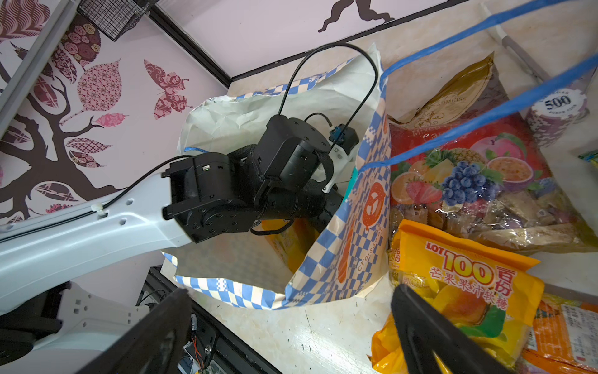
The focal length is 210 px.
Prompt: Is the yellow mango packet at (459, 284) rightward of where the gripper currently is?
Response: Yes.

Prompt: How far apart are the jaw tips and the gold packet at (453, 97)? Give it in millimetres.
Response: Roughly 368 millimetres.

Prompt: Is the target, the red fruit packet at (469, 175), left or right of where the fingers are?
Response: Right.

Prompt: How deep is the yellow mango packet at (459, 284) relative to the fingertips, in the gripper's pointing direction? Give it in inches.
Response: Roughly 3.0 inches.

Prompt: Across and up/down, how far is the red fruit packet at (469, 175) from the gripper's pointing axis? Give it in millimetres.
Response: 229 millimetres to the right, then 29 millimetres down.

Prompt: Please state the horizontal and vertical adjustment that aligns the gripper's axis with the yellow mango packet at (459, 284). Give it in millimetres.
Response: 168 millimetres to the right, then 93 millimetres down.

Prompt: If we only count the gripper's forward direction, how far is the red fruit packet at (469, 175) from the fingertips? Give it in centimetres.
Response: Roughly 17.3 centimetres.

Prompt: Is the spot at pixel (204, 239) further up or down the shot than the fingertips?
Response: Up.

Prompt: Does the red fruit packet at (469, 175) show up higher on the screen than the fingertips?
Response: Yes.

